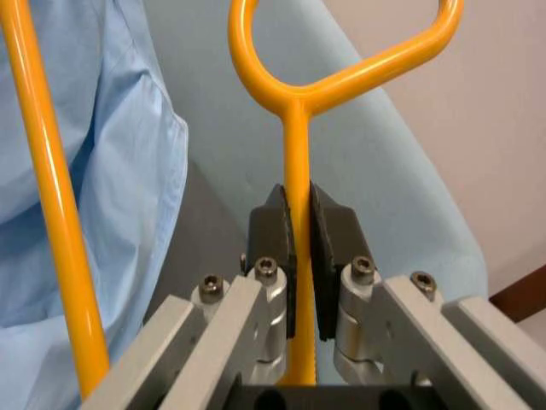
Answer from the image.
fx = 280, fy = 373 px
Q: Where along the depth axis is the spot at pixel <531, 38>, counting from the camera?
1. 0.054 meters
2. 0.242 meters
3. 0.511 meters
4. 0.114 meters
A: 3. 0.511 meters
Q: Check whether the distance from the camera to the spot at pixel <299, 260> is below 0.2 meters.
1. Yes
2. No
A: 1. Yes
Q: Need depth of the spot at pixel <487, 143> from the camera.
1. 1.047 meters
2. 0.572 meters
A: 2. 0.572 meters
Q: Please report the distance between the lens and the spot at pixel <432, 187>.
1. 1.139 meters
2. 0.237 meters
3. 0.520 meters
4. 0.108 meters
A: 3. 0.520 meters
